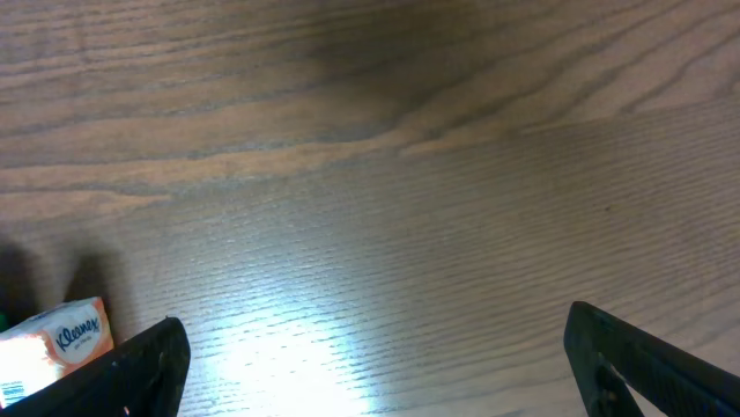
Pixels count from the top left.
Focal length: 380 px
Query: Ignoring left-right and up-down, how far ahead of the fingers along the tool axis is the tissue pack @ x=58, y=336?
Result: 6.4 cm.
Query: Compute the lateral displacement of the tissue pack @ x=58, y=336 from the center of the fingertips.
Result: Left 14.9 cm.
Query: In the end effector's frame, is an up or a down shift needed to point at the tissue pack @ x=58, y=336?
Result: Down.
